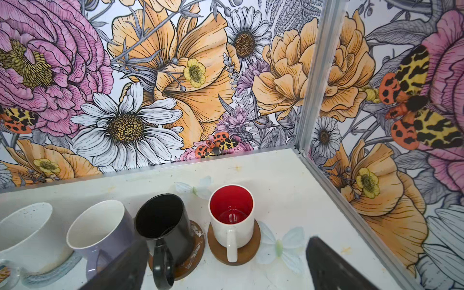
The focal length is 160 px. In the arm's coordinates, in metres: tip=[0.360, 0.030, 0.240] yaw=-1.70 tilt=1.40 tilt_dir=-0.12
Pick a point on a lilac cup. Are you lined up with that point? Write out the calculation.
Lilac cup: pixel (100, 232)
Where the gripper would land if lowered vertically: below the picture
Gap right in the picture: about -0.270 m
Gap up in the picture: about 0.136 m
Picture right, in the arm's axes = (cos(yaw), sin(yaw)) = (cos(-1.70), sin(-1.70)) = (-0.129, -0.992)
Picture up, in the arm's axes = (-sin(yaw), cos(yaw)) = (0.992, -0.129)
Move = gap right * picture right + gap up * picture up = -0.270 * (-0.129, -0.992) + 0.136 * (0.992, -0.129) = (0.170, 0.250) m
Target = tip + move = (0.360, 0.030) + (0.170, 0.250) = (0.530, 0.280) m
Length of the move = sqrt(0.170^2 + 0.250^2) = 0.302 m
Lined up (within 0.02 m)? 0.302 >= 0.02, so no
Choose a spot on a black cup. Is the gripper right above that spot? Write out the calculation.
Black cup: pixel (162, 218)
Where the gripper would land if lowered vertically: below the picture
Gap right in the picture: about -0.139 m
Gap up in the picture: about 0.146 m
Picture right, in the arm's axes = (cos(yaw), sin(yaw)) = (cos(-1.70), sin(-1.70)) = (-0.129, -0.992)
Picture up, in the arm's axes = (-sin(yaw), cos(yaw)) = (0.992, -0.129)
Move = gap right * picture right + gap up * picture up = -0.139 * (-0.129, -0.992) + 0.146 * (0.992, -0.129) = (0.163, 0.119) m
Target = tip + move = (0.360, 0.030) + (0.163, 0.119) = (0.523, 0.149) m
Length of the move = sqrt(0.163^2 + 0.119^2) = 0.202 m
Lined up (within 0.02 m)? 0.202 >= 0.02, so no
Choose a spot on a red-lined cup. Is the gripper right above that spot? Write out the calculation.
Red-lined cup: pixel (231, 204)
Where the gripper would land if lowered vertically: below the picture
Gap right in the picture: about -0.001 m
Gap up in the picture: about 0.178 m
Picture right, in the arm's axes = (cos(yaw), sin(yaw)) = (cos(-1.70), sin(-1.70)) = (-0.129, -0.992)
Picture up, in the arm's axes = (-sin(yaw), cos(yaw)) = (0.992, -0.129)
Move = gap right * picture right + gap up * picture up = -0.001 * (-0.129, -0.992) + 0.178 * (0.992, -0.129) = (0.177, -0.022) m
Target = tip + move = (0.360, 0.030) + (0.177, -0.022) = (0.537, 0.008) m
Length of the move = sqrt(0.177^2 + (-0.022)^2) = 0.178 m
Lined up (within 0.02 m)? 0.178 >= 0.02, so no
